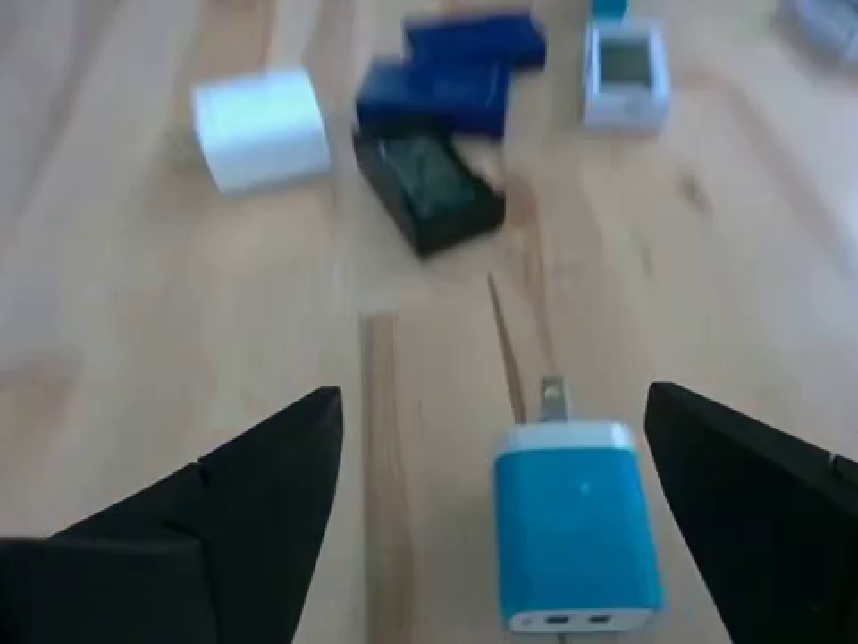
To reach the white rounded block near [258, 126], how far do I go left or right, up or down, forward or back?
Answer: 8.2 cm to the left, then 4.7 cm up, then 12.6 cm forward
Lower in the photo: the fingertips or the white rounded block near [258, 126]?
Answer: the fingertips
